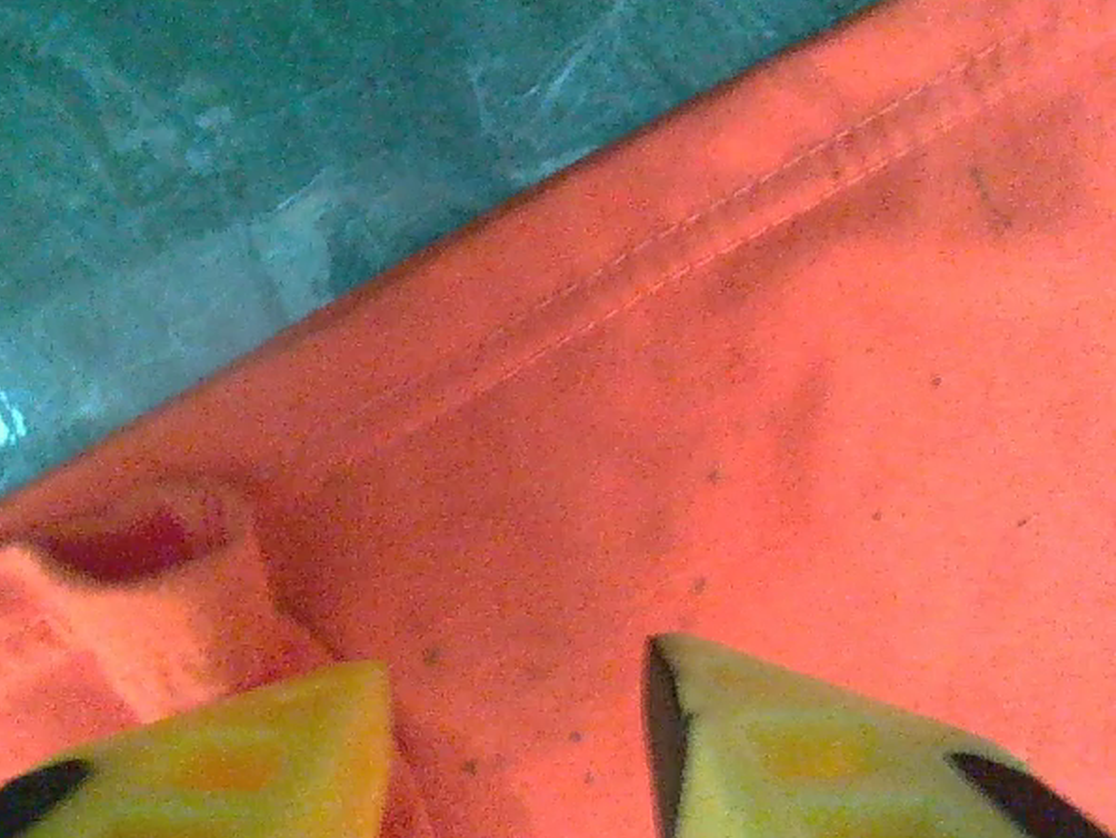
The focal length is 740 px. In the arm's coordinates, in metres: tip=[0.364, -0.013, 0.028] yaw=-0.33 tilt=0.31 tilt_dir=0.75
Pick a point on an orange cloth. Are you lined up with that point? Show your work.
Orange cloth: pixel (763, 389)
Where the gripper would land: (499, 616)
Gap right in the image ≈ 0.040 m
Gap up in the image ≈ 0.033 m
Image right, in the arm's axes = (cos(yaw), sin(yaw)) = (cos(-0.33), sin(-0.33)) = (0.946, -0.324)
Image up, in the arm's axes = (-sin(yaw), cos(yaw)) = (0.324, 0.946)
Move = gap right · image right + gap up · image up = 0.040 · (0.946, -0.324) + 0.033 · (0.324, 0.946) = (0.049, 0.018) m
Goal = tip + move = (0.364, -0.013) + (0.049, 0.018) = (0.413, 0.005) m
Distance to move = √(0.049² + 0.018²) = 0.052 m
Lined up (within 0.02 m)? 0.052 ≥ 0.02, so no
